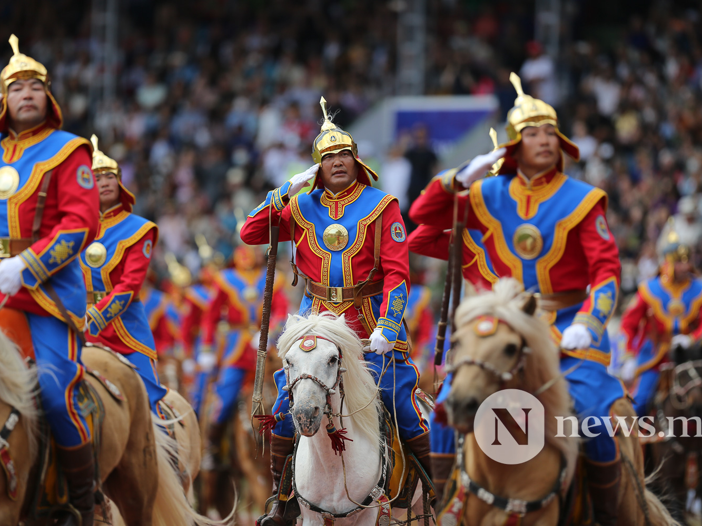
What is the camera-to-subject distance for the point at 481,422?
9709mm

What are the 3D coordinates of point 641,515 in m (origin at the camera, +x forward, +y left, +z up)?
(11.75, -1.56, -1.36)

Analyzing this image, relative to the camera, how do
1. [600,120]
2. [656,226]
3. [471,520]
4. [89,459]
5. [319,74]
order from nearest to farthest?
[471,520]
[89,459]
[656,226]
[600,120]
[319,74]

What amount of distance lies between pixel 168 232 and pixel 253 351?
60.7ft

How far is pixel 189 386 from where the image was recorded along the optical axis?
28837mm

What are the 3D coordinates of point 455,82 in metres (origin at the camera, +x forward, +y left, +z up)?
(41.62, -2.00, 3.44)

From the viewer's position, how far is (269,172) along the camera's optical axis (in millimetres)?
42226

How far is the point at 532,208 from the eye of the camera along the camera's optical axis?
11.5m

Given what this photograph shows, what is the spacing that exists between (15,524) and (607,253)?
3.32 meters

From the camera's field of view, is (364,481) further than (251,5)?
No

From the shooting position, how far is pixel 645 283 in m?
21.5

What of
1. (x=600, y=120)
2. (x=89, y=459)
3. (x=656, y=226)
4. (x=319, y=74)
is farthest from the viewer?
(x=319, y=74)

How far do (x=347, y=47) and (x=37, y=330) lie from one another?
116ft

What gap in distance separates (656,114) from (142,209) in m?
11.3

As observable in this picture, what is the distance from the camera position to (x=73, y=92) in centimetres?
4781

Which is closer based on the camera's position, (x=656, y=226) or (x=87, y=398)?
(x=87, y=398)

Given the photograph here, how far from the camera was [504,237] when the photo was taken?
11.5 m

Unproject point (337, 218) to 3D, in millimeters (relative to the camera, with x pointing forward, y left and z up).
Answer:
(13750, 83, 283)

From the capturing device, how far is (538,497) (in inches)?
388

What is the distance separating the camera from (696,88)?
36.3 m

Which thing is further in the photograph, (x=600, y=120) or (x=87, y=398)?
(x=600, y=120)

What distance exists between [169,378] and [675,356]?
27.3 ft

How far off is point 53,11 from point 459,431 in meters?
44.1
